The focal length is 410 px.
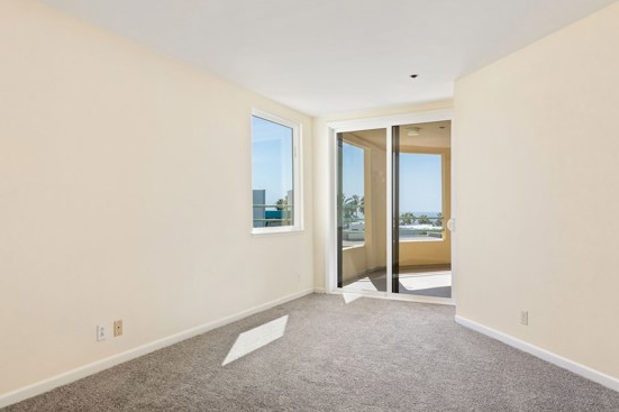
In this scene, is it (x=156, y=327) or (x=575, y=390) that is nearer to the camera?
(x=575, y=390)

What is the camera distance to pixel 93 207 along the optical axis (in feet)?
9.02

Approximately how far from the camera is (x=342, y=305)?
4.69 metres

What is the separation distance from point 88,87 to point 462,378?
308 cm

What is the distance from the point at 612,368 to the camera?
2.50m

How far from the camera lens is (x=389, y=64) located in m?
3.52

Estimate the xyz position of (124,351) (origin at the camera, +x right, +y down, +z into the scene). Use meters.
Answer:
(-1.33, 1.05, 2.94)

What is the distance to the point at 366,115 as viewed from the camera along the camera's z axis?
5.18 meters

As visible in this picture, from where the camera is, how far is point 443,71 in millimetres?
3704

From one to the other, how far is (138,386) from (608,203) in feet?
10.1

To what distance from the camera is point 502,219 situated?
134 inches

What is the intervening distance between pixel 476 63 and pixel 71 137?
3.16 metres

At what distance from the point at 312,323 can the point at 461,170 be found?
2031 millimetres

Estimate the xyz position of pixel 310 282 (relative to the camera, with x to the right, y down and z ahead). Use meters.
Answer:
(0.02, 1.01, 5.42)

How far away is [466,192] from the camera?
387 centimetres

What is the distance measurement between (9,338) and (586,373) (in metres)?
3.50

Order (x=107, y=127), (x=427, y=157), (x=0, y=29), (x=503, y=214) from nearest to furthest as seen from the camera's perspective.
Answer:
(x=0, y=29) < (x=107, y=127) < (x=503, y=214) < (x=427, y=157)

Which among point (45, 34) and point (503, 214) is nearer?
point (45, 34)

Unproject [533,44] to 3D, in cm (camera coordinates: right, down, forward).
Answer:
(166, -120, 310)

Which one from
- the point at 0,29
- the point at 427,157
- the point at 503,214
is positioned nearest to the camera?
the point at 0,29

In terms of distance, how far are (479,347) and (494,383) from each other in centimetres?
71

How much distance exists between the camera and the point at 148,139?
3.17 m

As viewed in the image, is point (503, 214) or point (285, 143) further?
point (285, 143)
